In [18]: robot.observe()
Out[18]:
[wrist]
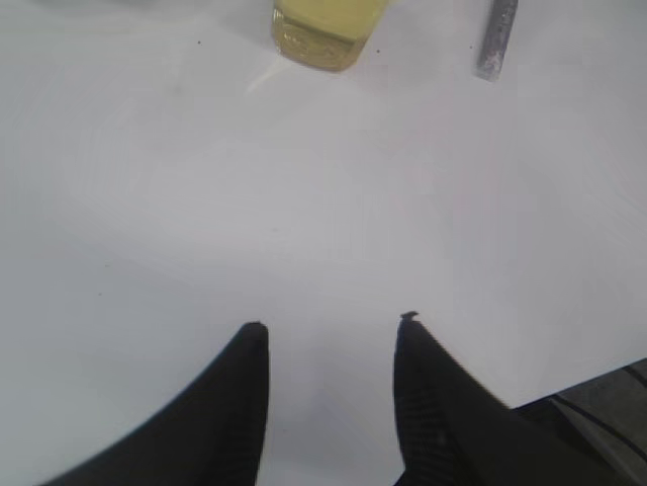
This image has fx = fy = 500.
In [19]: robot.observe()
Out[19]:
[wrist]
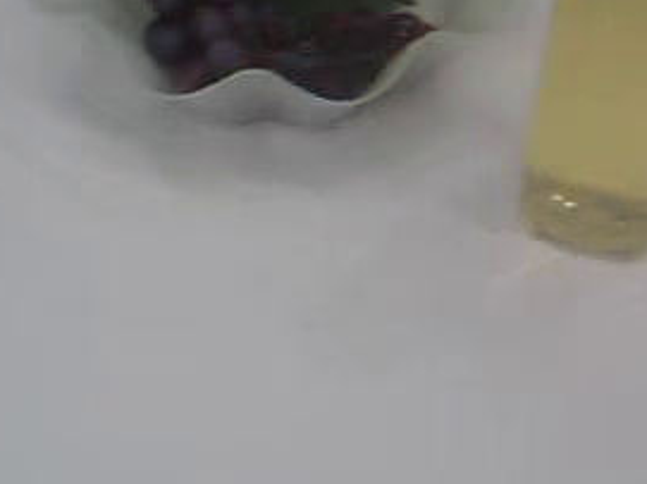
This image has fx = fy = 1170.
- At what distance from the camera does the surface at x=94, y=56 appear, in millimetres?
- 553 mm
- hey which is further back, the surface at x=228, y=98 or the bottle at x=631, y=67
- the surface at x=228, y=98
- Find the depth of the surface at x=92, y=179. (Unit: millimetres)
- 500 mm
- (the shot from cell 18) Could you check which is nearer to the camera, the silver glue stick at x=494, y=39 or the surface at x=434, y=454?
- the surface at x=434, y=454
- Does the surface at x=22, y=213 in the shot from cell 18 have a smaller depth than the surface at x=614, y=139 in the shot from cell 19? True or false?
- true
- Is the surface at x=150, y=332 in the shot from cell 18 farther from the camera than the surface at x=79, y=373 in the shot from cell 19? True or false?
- false
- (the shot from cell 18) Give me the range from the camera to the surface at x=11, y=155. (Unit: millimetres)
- 295 mm
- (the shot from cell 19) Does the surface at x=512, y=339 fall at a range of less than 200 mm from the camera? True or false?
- false
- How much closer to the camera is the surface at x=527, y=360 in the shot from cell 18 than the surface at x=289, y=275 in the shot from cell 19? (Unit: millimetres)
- 124 mm
